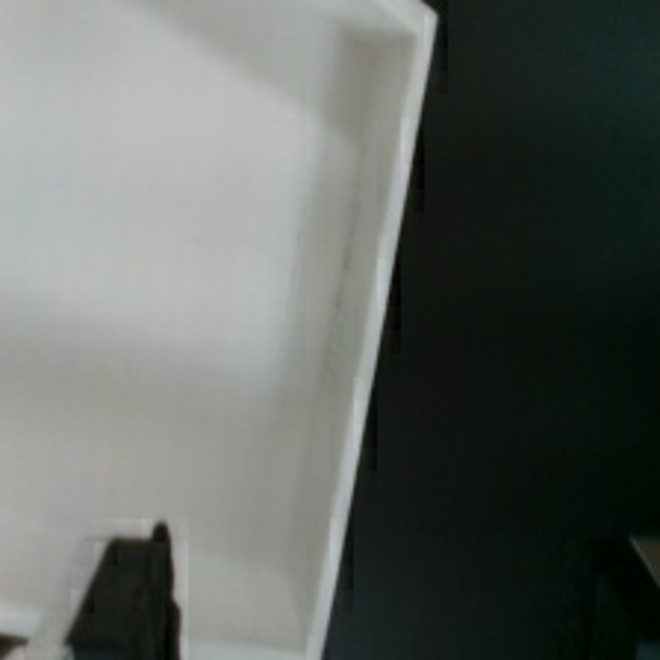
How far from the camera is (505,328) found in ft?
0.73

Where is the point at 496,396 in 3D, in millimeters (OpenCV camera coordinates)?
(79, 20, 227)

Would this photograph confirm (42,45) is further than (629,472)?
No

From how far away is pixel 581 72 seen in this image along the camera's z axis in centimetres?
22.1

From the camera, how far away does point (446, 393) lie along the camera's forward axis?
0.715 feet

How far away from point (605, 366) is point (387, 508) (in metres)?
0.13

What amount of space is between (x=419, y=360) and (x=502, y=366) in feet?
0.15

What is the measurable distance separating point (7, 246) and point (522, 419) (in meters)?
0.22

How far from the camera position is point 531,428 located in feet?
0.77

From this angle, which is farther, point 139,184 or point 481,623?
point 481,623

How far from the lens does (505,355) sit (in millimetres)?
226

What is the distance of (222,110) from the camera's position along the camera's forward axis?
0.17m

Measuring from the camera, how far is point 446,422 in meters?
0.22

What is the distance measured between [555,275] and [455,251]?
0.186ft

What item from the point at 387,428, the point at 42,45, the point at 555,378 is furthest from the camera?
the point at 555,378

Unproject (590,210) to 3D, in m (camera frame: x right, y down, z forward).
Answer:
(0.127, -0.032, 0.231)

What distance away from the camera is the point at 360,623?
217 millimetres

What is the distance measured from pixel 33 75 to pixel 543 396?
0.23 m

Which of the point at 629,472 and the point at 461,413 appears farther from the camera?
the point at 629,472

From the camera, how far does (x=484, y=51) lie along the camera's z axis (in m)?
0.20

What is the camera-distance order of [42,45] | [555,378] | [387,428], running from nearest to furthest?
[42,45] → [387,428] → [555,378]

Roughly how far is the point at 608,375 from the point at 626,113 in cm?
7.6

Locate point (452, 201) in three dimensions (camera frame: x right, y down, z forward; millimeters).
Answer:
(53, -31, 208)
